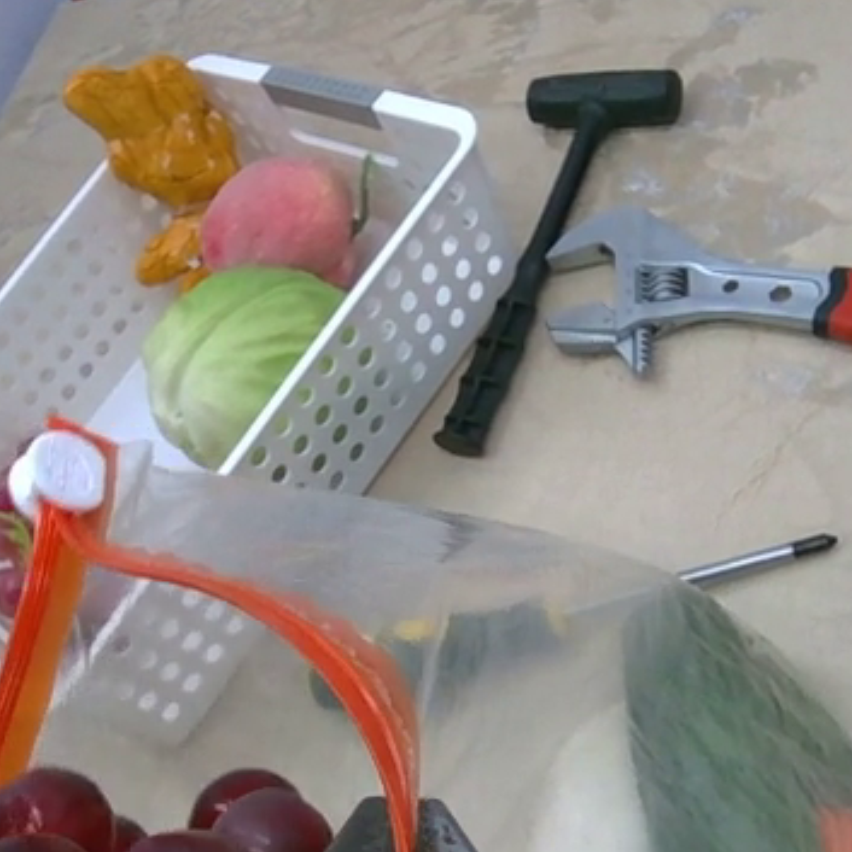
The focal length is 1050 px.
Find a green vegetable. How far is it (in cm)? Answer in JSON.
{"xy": [225, 343], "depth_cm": 41.7}
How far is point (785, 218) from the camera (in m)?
0.436
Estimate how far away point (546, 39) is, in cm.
55.0
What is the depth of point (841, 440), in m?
0.382
